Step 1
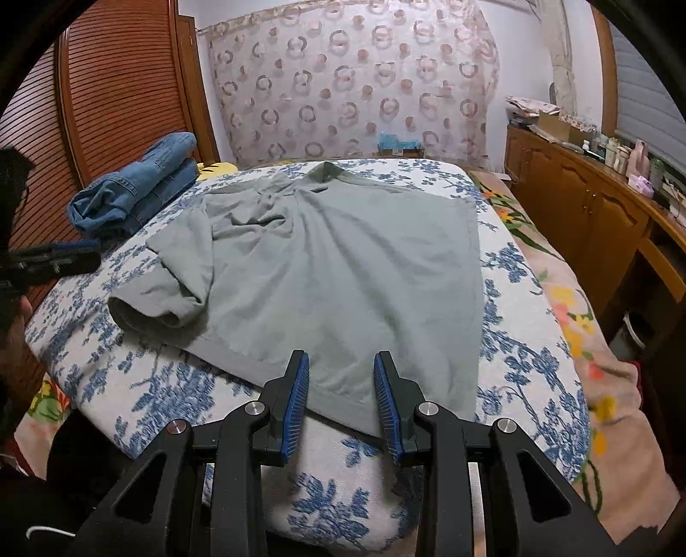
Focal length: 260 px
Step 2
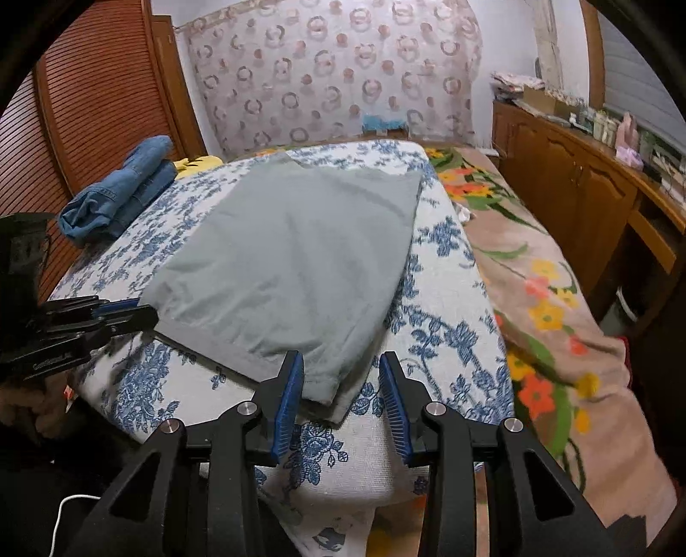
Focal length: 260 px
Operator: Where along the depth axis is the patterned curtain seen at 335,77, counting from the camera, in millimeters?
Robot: 1563 millimeters
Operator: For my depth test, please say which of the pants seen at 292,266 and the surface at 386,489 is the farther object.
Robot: The pants seen at 292,266
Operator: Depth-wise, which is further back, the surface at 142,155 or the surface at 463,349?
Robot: The surface at 142,155
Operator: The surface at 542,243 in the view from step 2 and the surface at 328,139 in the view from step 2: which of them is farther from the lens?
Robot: The surface at 328,139 in the view from step 2
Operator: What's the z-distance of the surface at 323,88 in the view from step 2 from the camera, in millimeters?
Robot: 1630 millimeters
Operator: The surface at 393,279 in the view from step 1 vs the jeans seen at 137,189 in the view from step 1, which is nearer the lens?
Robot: The surface at 393,279 in the view from step 1
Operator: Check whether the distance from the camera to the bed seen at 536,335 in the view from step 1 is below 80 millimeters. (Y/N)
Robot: N
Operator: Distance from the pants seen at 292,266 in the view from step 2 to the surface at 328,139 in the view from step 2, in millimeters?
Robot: 2178 millimeters
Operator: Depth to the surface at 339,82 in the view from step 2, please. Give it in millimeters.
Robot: 1594 millimeters
